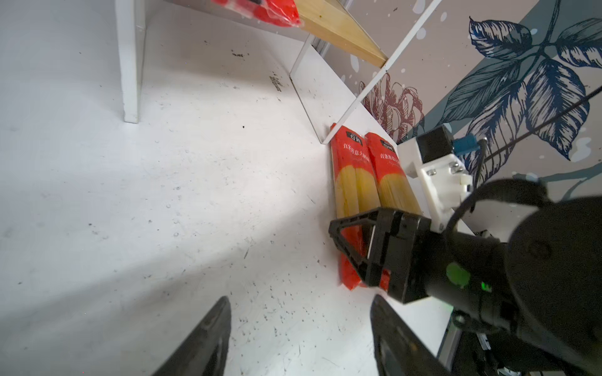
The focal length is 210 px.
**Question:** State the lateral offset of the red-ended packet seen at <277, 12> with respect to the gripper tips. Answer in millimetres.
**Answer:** 13 millimetres to the left to line up with the red-ended packet seen at <277, 12>.

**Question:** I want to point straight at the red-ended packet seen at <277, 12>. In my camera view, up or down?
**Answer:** Up from the camera's view.

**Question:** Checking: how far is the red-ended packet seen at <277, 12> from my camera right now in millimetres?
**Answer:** Somewhere near 138 millimetres.

